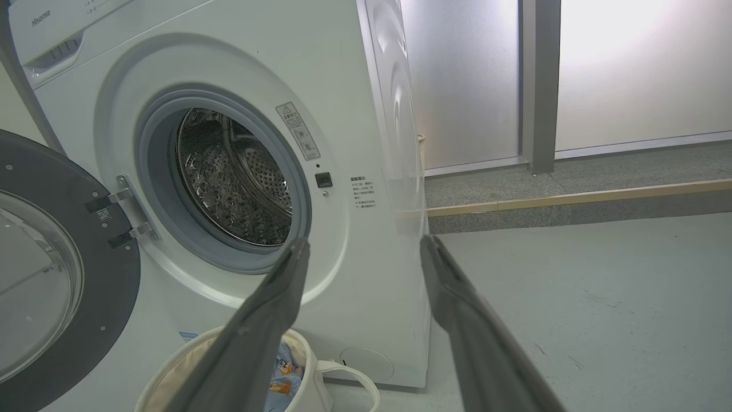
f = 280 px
Less than 400 millimeters between the lens and the point at [553, 35]?
no
Less than 700 millimeters between the lens and the point at [144, 20]?
yes
Less than 1000 millimeters between the lens and the point at [581, 283]?
yes
Less than 1000 millimeters between the lens and the point at [382, 250]?
yes
